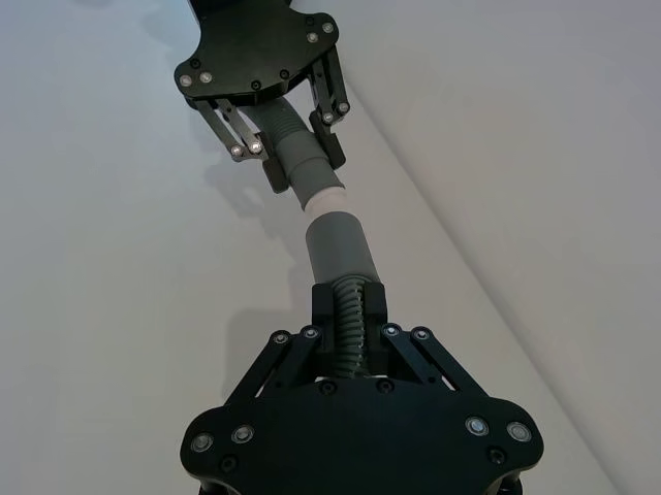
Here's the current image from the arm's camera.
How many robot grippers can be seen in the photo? Two grippers
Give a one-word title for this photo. Connection
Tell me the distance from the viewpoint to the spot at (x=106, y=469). 20.1 cm
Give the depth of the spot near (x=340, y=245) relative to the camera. 18.1 cm
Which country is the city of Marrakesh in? Marrakesh is in Morocco.
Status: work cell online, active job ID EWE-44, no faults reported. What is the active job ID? EWE-44
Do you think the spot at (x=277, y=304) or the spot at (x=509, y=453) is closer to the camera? the spot at (x=509, y=453)
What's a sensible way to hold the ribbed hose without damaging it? Grip it firmly without crushing it
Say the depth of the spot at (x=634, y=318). 32.5 cm
